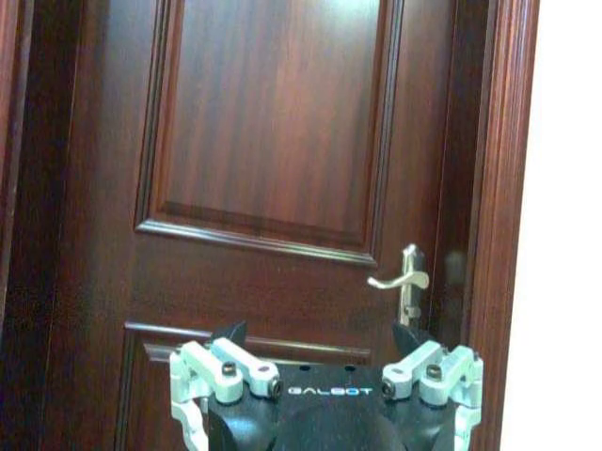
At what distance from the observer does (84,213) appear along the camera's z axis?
0.519 meters

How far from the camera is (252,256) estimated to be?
55.7 cm

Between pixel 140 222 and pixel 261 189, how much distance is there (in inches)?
8.43

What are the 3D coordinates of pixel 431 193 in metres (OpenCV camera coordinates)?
(0.249, -0.053, 0.604)

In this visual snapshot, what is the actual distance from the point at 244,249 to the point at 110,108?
29.3 cm

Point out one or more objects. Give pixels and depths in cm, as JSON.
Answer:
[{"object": "handle", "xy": [402, 282], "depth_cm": 55.3}]

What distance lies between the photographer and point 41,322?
488 mm

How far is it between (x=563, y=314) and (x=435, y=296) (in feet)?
0.705

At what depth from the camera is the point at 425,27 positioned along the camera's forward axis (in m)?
0.604

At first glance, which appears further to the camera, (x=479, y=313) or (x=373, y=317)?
(x=373, y=317)

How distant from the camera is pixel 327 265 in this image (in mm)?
576

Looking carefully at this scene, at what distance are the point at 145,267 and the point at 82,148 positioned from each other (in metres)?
0.183

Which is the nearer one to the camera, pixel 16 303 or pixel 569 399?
pixel 16 303

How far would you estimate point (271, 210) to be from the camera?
0.564 m

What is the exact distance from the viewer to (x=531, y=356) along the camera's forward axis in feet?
1.748

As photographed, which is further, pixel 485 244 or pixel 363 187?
pixel 363 187

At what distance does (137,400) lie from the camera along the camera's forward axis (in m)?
0.531

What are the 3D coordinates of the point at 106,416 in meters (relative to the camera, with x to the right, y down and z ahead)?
(-0.344, 0.245, 0.525)
